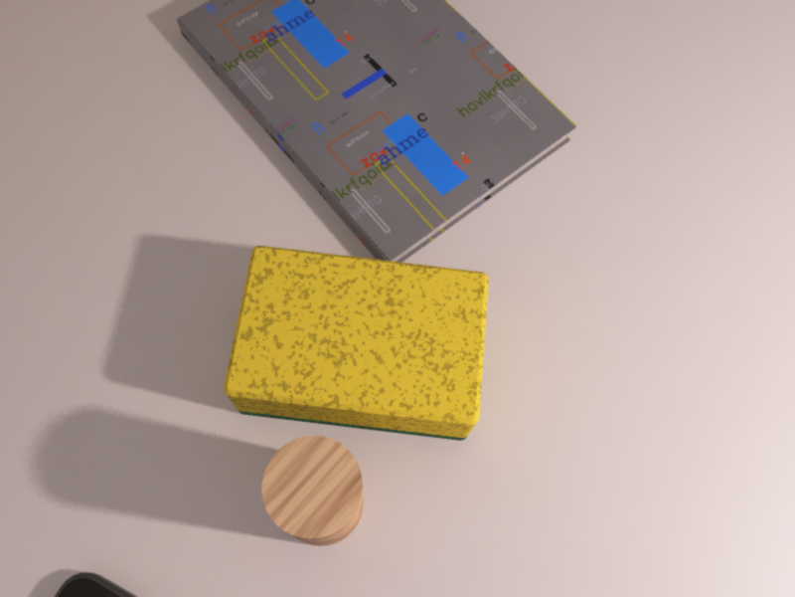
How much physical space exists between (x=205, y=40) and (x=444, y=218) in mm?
169

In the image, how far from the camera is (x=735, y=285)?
0.36 metres

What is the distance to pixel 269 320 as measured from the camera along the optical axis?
1.002 ft

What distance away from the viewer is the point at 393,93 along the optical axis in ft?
1.26

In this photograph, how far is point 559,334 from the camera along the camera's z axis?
0.35 meters

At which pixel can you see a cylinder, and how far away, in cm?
(314, 490), 25.7 cm

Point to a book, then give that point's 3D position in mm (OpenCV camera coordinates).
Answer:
(382, 106), at (-8, -103, 379)

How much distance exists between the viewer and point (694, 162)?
39.0cm

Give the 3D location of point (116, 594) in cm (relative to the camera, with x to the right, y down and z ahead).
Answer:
(-11.6, 12.2, 29.1)

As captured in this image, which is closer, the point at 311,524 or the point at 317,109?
the point at 311,524

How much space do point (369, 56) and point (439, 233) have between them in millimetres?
110

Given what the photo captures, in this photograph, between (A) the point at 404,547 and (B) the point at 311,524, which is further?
(A) the point at 404,547

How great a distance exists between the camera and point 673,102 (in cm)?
40.4

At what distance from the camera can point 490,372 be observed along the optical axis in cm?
34.1

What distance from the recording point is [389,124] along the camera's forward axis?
14.78 inches

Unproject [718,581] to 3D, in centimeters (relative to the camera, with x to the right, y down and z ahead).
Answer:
(14.1, 12.4, 31.0)

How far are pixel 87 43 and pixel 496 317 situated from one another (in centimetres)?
27.8

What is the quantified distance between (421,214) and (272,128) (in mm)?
92

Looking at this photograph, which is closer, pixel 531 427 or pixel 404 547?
pixel 404 547
